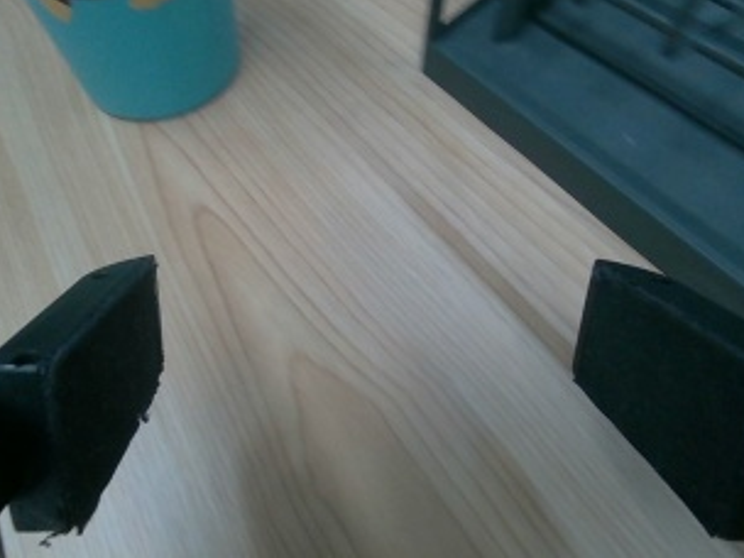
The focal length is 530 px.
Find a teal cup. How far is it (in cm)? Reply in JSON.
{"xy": [140, 37], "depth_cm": 16.2}
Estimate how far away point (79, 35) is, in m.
0.16
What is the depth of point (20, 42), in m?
0.23
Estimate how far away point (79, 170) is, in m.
0.18
